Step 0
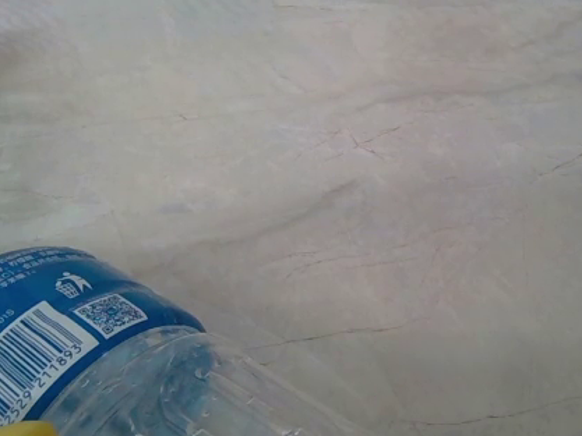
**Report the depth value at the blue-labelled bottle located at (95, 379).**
About 0.116 m.

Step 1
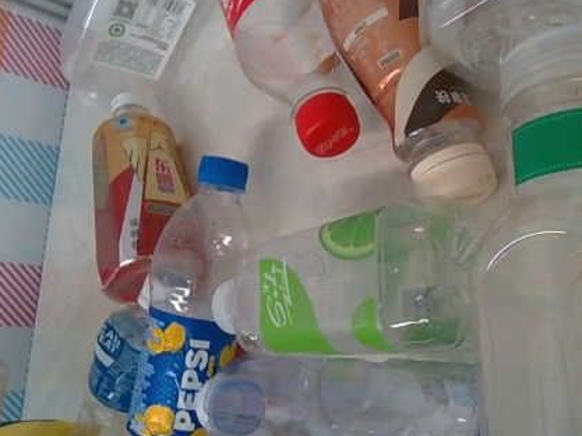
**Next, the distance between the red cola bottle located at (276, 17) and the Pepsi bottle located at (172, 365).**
Estimated: 0.193 m.

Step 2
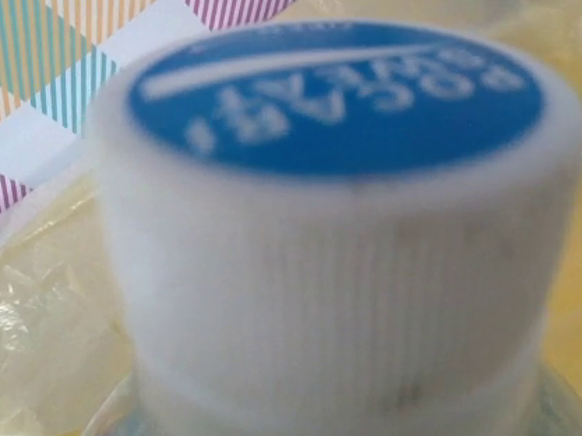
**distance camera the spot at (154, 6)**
About 0.500 m from the camera.

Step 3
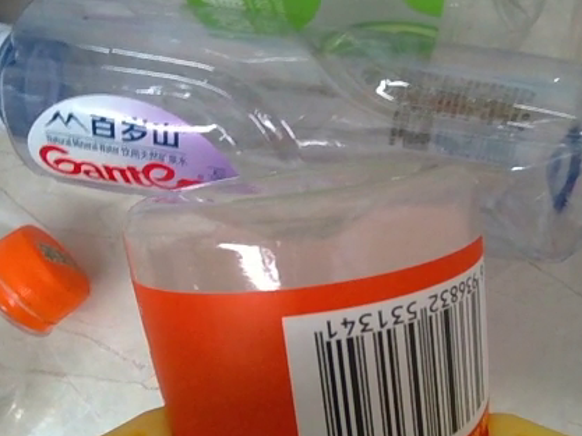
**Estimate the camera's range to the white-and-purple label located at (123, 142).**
I'd estimate 0.140 m.

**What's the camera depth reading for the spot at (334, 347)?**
About 0.066 m from the camera.

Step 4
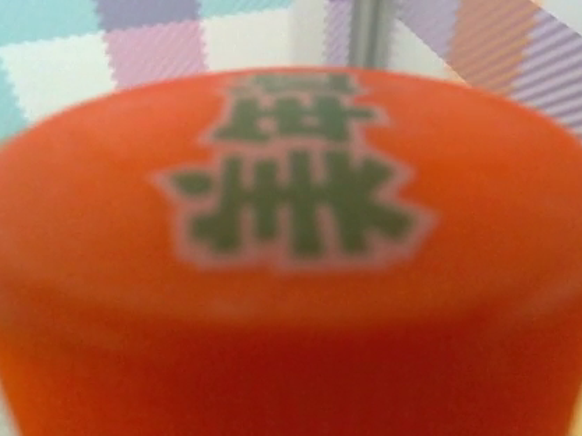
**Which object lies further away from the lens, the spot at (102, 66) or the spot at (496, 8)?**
The spot at (102, 66) is further.

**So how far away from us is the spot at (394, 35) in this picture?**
Close to 0.546 m.

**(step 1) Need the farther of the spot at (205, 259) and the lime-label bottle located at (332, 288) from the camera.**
Farther: the spot at (205, 259)

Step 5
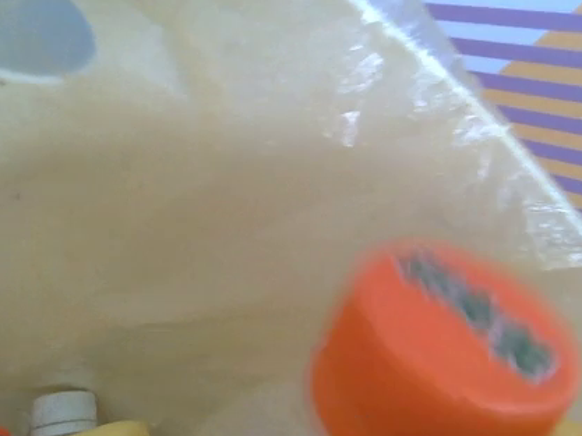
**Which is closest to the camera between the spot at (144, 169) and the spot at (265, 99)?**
The spot at (265, 99) is nearer.

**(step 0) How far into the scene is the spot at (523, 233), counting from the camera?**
0.197 m or so.

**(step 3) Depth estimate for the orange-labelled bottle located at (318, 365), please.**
Roughly 0.066 m from the viewpoint.

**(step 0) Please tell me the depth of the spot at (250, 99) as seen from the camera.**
Looks like 0.273 m.

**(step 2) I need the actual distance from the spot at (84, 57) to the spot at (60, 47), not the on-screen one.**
They're about 0.022 m apart.

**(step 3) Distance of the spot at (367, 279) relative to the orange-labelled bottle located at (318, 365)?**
About 0.012 m.

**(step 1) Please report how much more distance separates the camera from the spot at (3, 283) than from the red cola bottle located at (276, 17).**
Looks like 0.476 m.

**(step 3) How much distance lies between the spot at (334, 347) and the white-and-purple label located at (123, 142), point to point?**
Somewhere around 0.095 m.

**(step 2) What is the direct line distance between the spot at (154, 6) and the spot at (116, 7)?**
They're about 0.032 m apart.

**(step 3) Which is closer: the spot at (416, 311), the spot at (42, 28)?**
The spot at (416, 311) is closer.

